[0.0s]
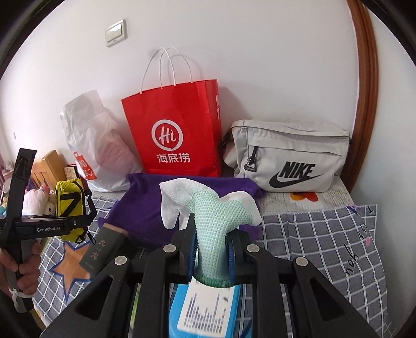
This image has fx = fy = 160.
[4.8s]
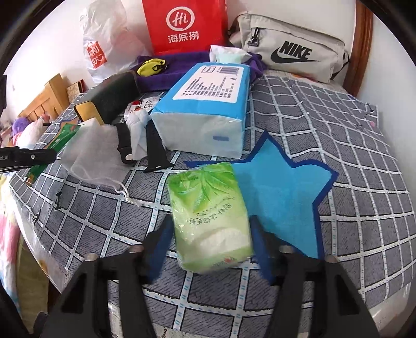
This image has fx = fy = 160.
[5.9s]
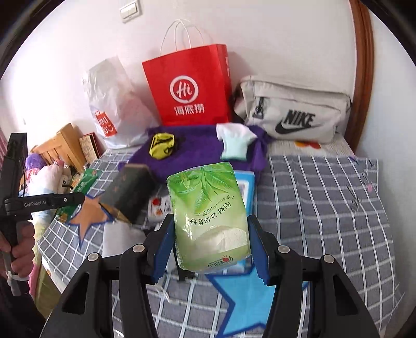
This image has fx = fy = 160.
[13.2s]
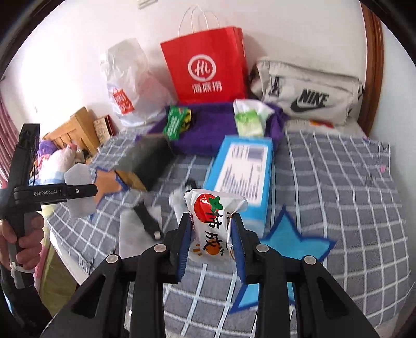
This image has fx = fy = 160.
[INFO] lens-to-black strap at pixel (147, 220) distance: 26 cm
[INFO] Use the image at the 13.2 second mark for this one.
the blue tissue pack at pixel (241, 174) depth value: 23 cm
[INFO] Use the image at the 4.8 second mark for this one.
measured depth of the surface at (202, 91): 15 cm
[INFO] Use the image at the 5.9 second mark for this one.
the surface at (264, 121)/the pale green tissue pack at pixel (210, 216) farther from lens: the surface at (264, 121)
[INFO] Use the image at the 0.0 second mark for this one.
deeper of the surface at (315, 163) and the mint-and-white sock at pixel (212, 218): the surface at (315, 163)
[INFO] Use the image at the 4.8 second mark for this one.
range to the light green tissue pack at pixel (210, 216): 11 cm
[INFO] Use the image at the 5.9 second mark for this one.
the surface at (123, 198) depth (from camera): 27 cm
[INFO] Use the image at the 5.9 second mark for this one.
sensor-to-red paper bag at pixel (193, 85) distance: 39 cm
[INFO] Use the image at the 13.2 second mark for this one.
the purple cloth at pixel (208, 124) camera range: 44 cm
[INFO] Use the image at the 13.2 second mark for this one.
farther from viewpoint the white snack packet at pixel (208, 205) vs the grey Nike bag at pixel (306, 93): the grey Nike bag
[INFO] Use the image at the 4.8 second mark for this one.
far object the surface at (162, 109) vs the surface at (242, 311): the surface at (162, 109)
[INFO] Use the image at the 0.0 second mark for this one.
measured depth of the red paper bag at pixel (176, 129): 36 cm
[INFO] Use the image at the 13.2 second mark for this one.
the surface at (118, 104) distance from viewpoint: 46 cm
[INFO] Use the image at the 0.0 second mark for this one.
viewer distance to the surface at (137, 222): 35 cm
